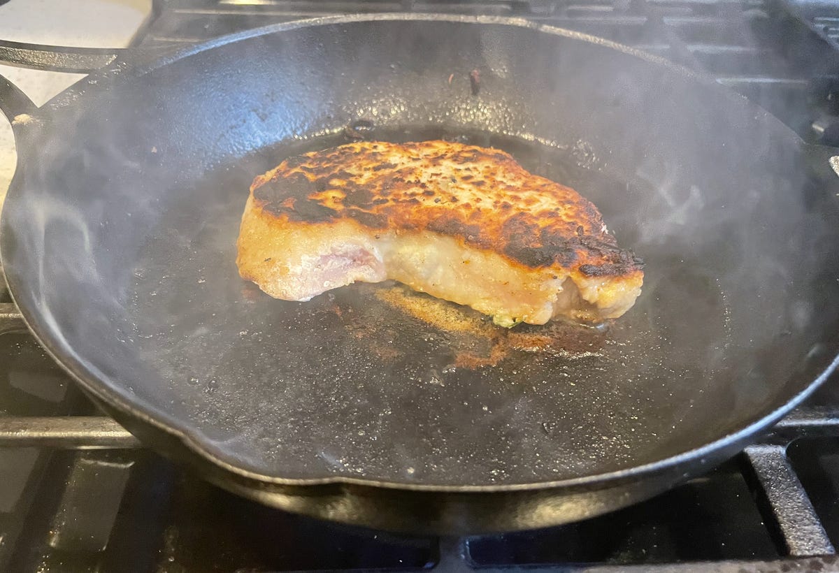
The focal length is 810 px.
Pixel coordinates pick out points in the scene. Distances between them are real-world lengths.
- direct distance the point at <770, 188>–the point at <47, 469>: 28.0 cm
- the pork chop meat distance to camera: 30.1 cm
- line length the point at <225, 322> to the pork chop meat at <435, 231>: 8.4 cm
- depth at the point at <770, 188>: 31.3 cm
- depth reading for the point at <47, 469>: 26.4 cm
